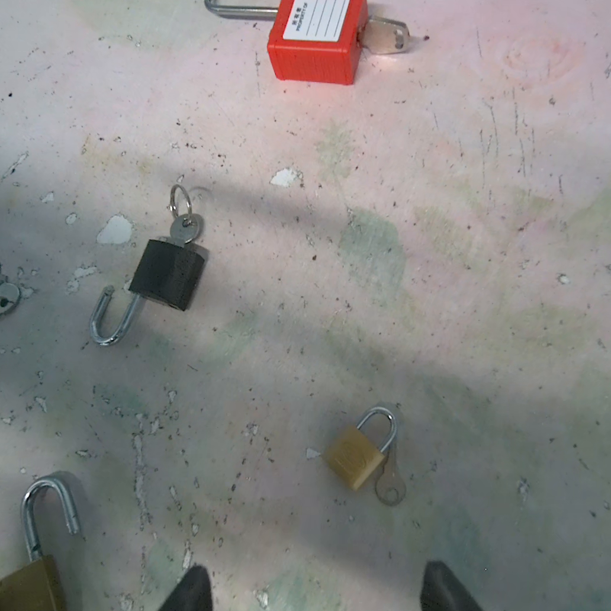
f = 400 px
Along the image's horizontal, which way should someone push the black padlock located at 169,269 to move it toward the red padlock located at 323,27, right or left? right
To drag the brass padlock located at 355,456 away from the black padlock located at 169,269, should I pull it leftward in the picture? no
